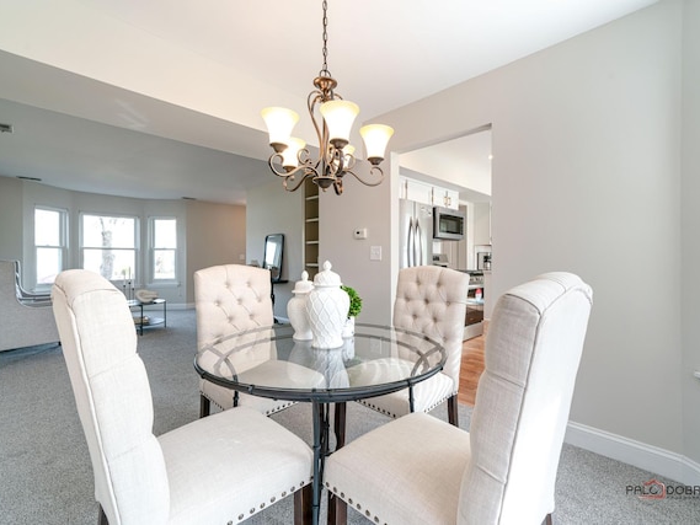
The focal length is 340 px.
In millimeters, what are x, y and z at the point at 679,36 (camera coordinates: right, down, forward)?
(1653, -1135, 1680)

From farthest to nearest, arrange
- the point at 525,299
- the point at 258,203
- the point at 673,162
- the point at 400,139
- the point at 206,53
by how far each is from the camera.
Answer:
the point at 258,203
the point at 400,139
the point at 206,53
the point at 673,162
the point at 525,299

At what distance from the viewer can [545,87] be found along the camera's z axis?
2.15 m

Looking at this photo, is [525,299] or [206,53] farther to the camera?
[206,53]

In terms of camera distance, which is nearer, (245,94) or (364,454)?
(364,454)

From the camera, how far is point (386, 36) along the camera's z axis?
2.06 m

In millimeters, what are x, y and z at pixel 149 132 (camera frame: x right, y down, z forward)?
(-1611, -1047, 2696)

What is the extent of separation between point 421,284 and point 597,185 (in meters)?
1.16

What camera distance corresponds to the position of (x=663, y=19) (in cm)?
173

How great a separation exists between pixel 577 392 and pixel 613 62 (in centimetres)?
193

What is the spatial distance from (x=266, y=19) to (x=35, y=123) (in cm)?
309

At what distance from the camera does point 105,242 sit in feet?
23.8

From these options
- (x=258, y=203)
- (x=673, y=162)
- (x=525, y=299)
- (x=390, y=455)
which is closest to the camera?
(x=525, y=299)

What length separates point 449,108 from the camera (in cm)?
268

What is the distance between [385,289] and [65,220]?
7023 mm

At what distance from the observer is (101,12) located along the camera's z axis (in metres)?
1.88

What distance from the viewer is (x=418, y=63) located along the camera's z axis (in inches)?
92.7

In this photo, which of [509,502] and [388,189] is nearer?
[509,502]

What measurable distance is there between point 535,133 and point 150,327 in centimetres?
594

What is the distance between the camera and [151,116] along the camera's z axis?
2.37m

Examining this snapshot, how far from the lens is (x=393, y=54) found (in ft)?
7.37

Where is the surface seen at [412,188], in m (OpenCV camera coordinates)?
(0.81, -0.95, 4.32)

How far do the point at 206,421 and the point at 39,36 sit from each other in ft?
6.91
